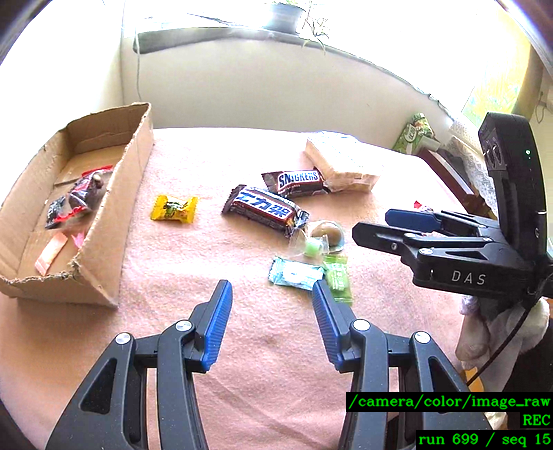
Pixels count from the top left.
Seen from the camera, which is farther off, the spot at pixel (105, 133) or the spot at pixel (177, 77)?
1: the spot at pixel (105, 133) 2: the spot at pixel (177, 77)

2

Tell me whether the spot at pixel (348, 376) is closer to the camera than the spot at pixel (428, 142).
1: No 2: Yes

2

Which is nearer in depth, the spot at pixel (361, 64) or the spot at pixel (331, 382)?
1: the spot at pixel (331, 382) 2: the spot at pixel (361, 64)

1

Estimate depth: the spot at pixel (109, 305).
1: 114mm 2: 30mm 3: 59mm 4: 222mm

1

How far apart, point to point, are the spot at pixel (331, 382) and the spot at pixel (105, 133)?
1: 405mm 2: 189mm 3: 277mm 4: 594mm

1

